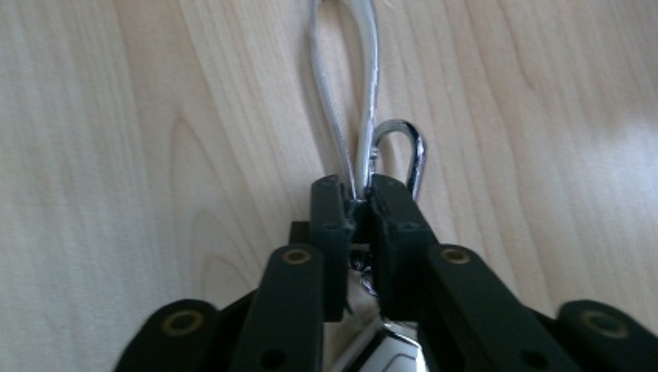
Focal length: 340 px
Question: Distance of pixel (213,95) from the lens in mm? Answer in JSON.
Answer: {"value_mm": 112}

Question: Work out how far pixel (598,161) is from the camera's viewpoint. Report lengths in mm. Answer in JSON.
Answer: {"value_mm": 131}

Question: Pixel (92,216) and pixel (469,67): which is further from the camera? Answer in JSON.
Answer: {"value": "pixel (469,67)"}

